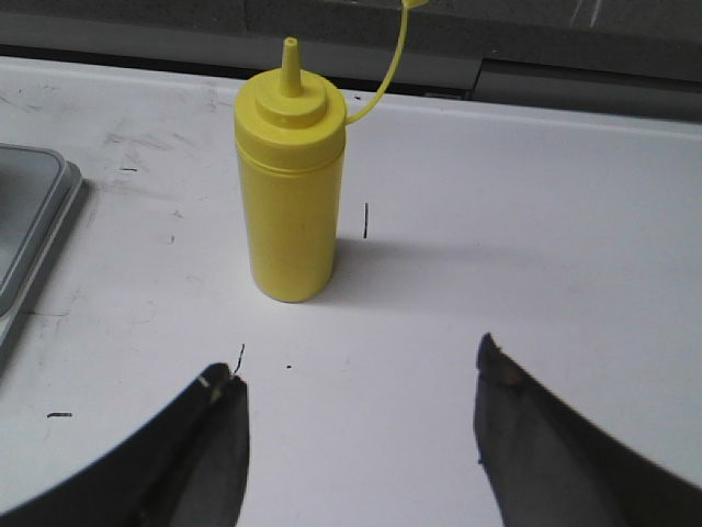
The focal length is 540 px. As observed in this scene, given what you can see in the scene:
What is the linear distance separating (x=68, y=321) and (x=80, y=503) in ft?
1.176

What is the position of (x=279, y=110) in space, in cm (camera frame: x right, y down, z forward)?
(-3.5, -7.1, 27.4)

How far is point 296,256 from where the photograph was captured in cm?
35.6

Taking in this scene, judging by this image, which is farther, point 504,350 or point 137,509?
point 504,350

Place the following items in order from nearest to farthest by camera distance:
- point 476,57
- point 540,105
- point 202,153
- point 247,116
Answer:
point 247,116, point 202,153, point 476,57, point 540,105

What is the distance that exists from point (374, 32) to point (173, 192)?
228mm

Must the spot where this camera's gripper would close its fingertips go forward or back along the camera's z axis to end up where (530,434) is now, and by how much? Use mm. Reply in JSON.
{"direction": "back", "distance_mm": 32}

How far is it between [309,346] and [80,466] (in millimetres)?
159

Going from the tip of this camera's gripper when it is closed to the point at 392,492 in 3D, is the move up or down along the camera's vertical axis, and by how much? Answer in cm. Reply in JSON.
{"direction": "down", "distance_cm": 11.7}

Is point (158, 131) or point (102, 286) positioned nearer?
point (102, 286)

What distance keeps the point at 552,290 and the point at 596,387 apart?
3.17 inches

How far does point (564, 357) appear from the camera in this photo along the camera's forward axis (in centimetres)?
39.8

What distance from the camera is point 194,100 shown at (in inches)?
20.64

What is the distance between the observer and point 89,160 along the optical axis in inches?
18.52

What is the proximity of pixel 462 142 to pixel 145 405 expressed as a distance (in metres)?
0.359

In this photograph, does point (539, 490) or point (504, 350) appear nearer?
point (539, 490)

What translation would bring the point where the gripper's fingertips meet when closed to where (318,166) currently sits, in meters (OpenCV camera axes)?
(-0.019, -0.077, 0.175)

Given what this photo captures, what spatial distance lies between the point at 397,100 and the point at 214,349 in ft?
1.020

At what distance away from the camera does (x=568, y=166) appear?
1.686 ft

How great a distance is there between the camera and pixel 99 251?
41.8 centimetres

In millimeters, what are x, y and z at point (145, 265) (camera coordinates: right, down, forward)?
(-155, 11, 415)

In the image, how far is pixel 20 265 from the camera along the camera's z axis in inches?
14.60

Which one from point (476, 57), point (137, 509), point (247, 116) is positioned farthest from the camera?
point (476, 57)

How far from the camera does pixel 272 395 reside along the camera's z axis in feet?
1.199

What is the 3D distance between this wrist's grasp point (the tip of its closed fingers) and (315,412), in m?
0.257

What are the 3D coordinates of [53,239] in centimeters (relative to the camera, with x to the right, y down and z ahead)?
(-21.8, -0.8, 40.3)

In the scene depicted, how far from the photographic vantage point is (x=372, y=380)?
37.7cm
